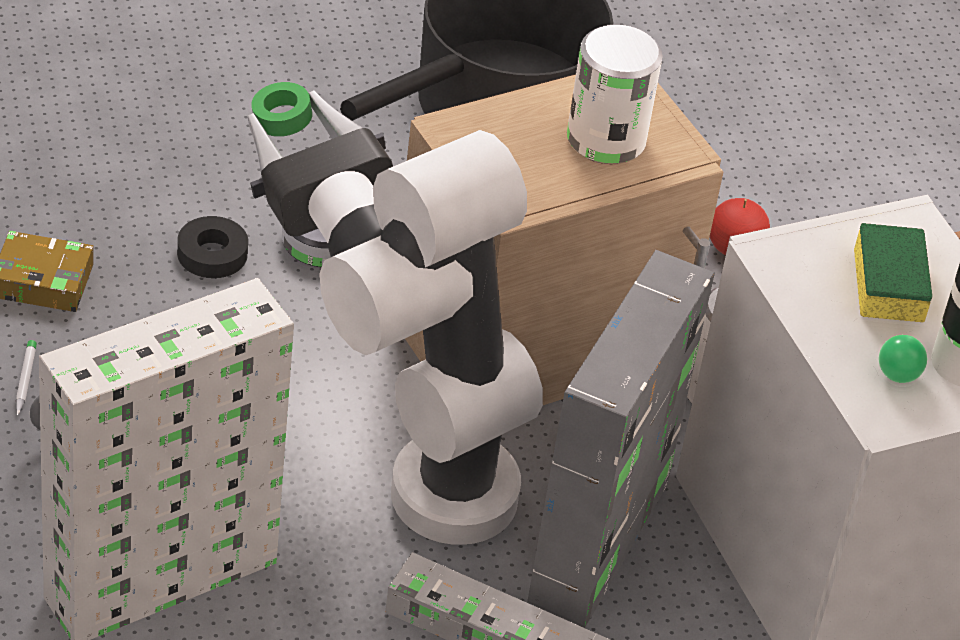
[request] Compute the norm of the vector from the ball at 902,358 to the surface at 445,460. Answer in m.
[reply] Approximately 0.42 meters
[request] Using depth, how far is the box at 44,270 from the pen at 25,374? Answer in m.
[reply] Approximately 0.12 meters
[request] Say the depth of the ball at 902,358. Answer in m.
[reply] Approximately 2.22 meters
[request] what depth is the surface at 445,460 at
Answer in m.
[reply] Approximately 2.39 meters
